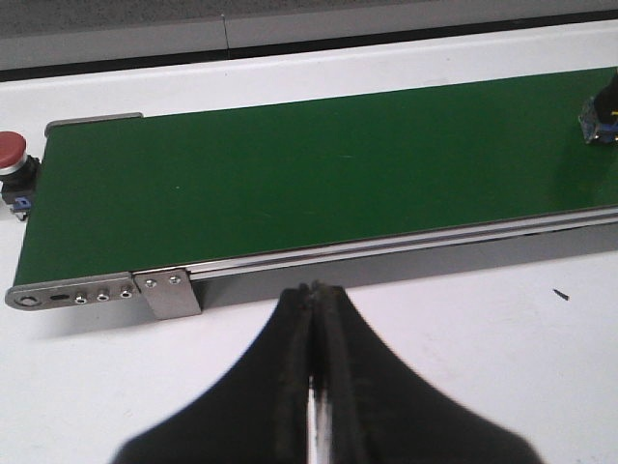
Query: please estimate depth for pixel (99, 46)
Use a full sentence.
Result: Judging by eye, pixel (99, 46) is 52.6 centimetres from the camera.
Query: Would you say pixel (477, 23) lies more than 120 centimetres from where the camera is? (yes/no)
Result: No
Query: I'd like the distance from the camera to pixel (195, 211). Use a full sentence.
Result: From the lens, pixel (195, 211) is about 34.4 centimetres away.
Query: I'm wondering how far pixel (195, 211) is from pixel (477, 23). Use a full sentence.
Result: A straight line from pixel (477, 23) to pixel (195, 211) would be 43.9 centimetres long.
